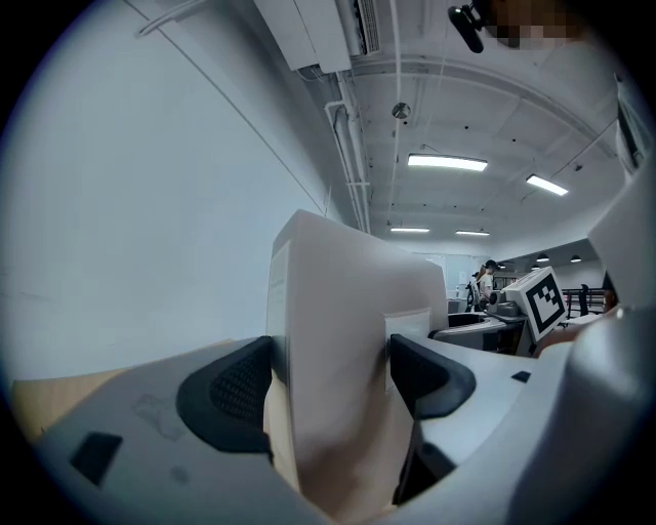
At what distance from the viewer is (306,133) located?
1581 millimetres

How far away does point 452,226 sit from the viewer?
4.451 m

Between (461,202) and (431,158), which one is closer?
(431,158)

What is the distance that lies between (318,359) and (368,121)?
291.7 centimetres

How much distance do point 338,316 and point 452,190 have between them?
4.956 metres

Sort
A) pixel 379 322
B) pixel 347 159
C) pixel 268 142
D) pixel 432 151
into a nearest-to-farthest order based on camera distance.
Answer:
pixel 379 322 < pixel 268 142 < pixel 347 159 < pixel 432 151

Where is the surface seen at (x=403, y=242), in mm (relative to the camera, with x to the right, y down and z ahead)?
(2413, -637, 4821)

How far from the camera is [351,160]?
185.6 cm

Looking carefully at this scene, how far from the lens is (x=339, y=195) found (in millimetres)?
3170

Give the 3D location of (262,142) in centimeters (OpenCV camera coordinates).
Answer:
(-49.6, -88.3, 91.8)

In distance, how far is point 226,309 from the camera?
29.45 inches

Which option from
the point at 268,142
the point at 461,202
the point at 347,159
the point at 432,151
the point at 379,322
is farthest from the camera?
the point at 461,202

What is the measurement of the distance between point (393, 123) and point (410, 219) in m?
3.635

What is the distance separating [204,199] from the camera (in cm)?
59.5

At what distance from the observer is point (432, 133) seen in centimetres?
178.0

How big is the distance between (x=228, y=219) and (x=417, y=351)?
3.139ft

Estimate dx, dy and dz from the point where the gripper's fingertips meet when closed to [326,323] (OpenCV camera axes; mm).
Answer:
(-10, -22, -35)

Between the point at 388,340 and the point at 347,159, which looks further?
the point at 347,159

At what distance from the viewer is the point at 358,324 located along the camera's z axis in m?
0.086

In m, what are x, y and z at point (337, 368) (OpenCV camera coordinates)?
(0.004, 0.058, 0.074)

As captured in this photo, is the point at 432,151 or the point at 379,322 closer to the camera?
the point at 379,322

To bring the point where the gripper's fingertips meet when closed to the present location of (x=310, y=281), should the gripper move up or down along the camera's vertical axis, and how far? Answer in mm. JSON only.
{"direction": "up", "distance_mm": 44}

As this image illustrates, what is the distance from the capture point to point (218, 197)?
0.674 meters

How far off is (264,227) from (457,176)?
422.6cm

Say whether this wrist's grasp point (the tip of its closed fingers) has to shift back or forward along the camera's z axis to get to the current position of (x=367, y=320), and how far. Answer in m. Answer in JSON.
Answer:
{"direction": "back", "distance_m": 0.019}

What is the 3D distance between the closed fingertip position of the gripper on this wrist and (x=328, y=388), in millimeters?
45
